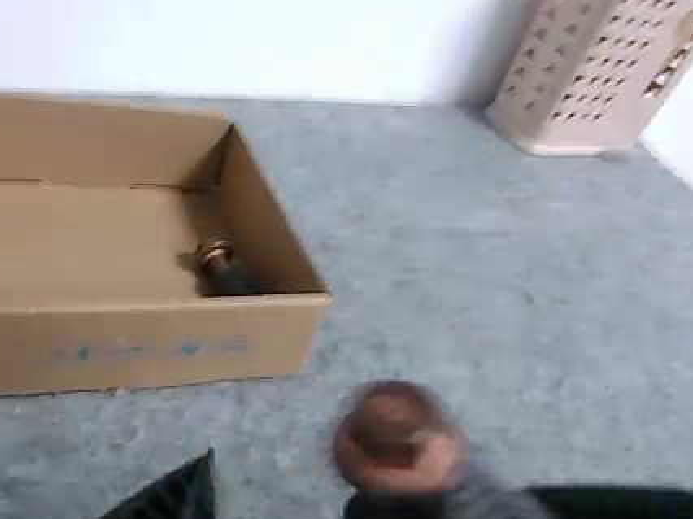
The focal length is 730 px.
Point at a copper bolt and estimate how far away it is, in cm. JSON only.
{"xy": [399, 444], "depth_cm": 11.2}
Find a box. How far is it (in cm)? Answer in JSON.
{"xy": [77, 205], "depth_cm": 36.8}
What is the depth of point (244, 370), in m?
0.320
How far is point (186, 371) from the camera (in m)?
0.310
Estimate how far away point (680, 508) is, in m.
0.125
